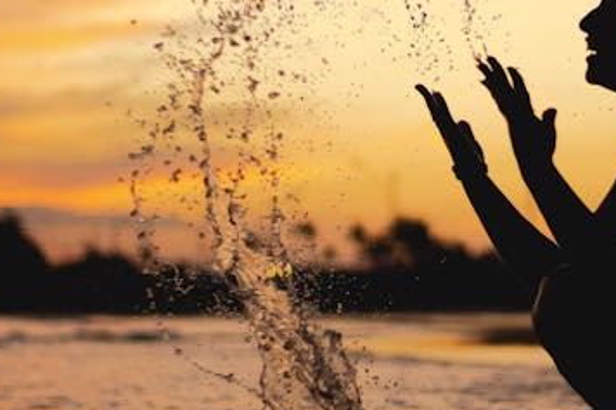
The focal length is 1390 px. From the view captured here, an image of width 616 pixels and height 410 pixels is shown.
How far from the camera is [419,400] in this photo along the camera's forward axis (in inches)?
454

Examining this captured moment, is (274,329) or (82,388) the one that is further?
(82,388)

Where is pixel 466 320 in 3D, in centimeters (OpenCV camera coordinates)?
(534, 392, 4678)

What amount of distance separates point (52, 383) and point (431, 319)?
1408 inches

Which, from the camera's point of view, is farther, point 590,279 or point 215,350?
point 215,350

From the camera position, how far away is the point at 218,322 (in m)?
52.6

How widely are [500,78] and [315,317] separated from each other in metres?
2.42

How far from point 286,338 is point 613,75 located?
2.63 m

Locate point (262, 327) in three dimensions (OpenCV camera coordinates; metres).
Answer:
(-0.21, 0.57, 6.53)

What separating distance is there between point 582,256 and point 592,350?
0.90 feet

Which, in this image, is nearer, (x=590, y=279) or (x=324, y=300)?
(x=590, y=279)

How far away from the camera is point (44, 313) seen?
66964 mm

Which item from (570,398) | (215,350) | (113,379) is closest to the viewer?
(570,398)

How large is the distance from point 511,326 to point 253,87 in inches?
1323

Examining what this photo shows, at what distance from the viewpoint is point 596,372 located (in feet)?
13.3

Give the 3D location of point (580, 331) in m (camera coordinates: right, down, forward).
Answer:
(0.78, 0.36, 3.96)

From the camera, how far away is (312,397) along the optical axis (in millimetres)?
6318

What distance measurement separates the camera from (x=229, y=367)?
64.4 ft

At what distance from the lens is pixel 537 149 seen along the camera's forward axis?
4236 millimetres

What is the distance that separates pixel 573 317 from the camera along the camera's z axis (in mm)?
3948

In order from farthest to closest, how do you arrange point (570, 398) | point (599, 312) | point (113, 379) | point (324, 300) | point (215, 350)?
point (215, 350)
point (113, 379)
point (570, 398)
point (324, 300)
point (599, 312)

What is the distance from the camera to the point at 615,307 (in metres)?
3.89

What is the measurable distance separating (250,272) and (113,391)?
22.5 ft
